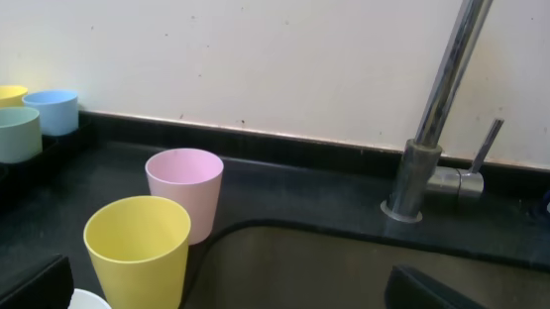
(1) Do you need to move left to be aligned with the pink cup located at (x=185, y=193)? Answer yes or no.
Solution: Yes.
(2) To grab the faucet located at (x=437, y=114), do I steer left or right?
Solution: Right.
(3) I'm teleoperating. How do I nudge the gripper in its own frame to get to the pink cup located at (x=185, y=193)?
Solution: Left: 4.6 centimeters / down: 9.0 centimeters / forward: 17.7 centimeters.
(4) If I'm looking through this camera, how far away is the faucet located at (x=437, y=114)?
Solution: 33.4 centimeters.
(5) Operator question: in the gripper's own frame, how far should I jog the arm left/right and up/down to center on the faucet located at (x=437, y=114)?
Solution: Right: 20.8 centimeters / down: 3.8 centimeters.
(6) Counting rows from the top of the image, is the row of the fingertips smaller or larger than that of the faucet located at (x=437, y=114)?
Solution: Larger.
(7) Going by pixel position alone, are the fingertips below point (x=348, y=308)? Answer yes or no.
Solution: No.
